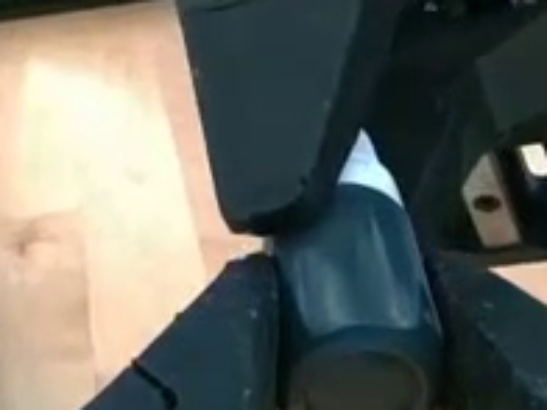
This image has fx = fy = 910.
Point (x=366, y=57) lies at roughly 11.6 centimeters from the camera.
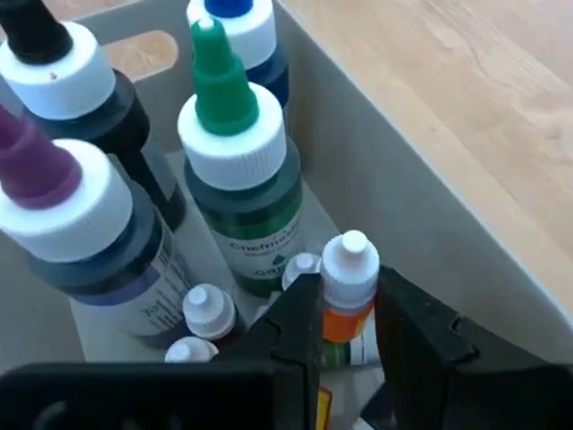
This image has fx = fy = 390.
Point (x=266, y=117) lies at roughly 9.9 centimeters from the camera.
